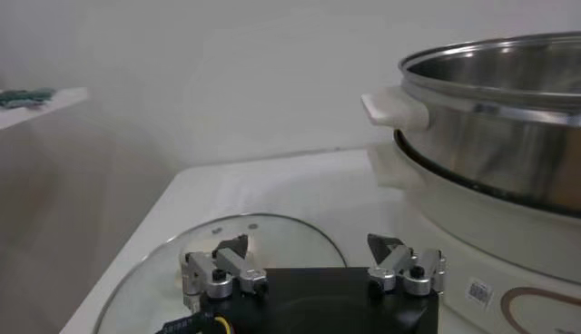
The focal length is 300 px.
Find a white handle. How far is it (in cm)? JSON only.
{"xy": [396, 112], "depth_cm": 24.8}
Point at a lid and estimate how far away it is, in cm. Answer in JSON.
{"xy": [289, 243], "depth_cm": 40.6}
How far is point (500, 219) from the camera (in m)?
0.209
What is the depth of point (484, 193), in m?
0.207
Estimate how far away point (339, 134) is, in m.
0.652
